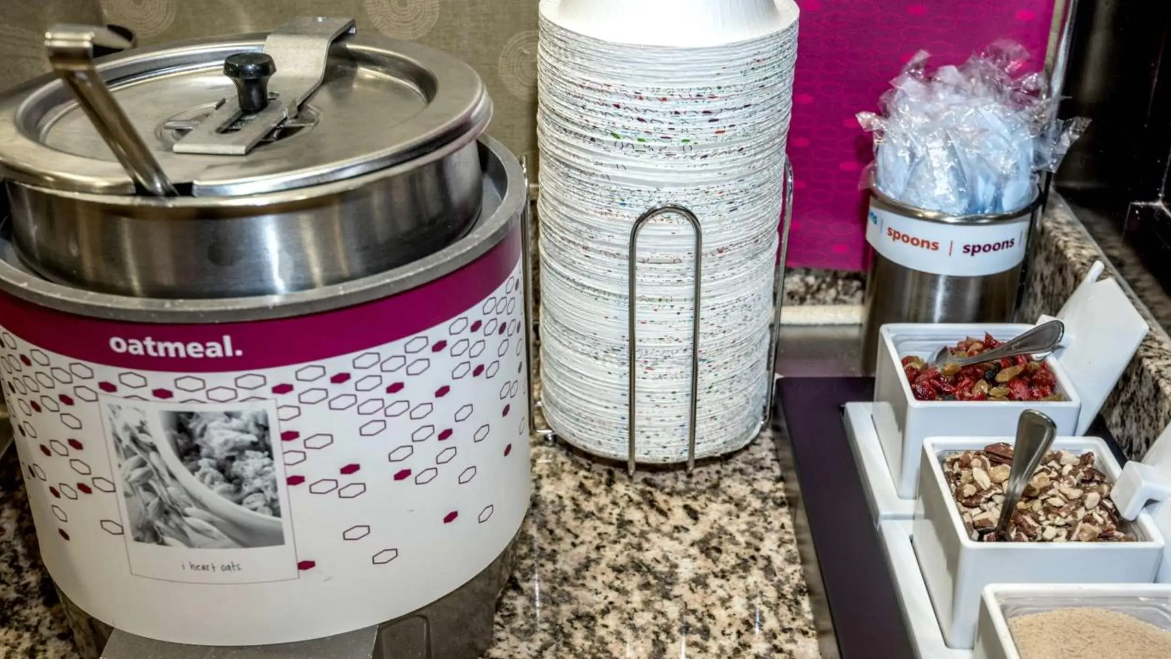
> Need the pink and white label wrap near x=318, y=445's length. Give it in inches. Number only.
11.2
